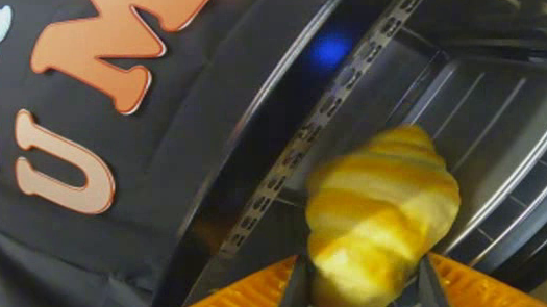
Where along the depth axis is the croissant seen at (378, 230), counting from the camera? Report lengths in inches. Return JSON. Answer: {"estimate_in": 4.9}
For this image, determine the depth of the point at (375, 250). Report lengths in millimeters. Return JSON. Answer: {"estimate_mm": 122}
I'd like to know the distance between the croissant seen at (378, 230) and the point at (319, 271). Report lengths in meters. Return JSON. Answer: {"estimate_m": 0.031}
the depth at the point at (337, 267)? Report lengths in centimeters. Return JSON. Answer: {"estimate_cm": 12.4}
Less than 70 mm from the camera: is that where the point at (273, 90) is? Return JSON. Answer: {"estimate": false}
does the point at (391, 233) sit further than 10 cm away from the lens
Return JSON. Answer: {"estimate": true}
